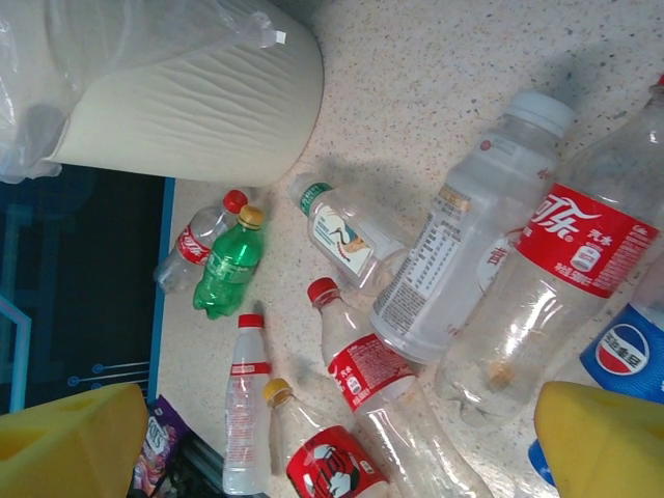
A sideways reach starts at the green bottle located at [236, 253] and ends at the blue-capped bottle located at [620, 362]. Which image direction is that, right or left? Right.
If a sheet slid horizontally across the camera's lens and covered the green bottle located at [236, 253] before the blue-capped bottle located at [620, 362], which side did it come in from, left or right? Left.
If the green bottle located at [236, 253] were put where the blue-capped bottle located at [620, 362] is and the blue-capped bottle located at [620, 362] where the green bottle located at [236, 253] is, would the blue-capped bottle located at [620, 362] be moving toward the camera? No.
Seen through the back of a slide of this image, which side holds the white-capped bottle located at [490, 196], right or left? Left.
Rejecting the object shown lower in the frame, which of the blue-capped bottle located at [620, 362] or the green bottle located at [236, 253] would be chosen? The green bottle.
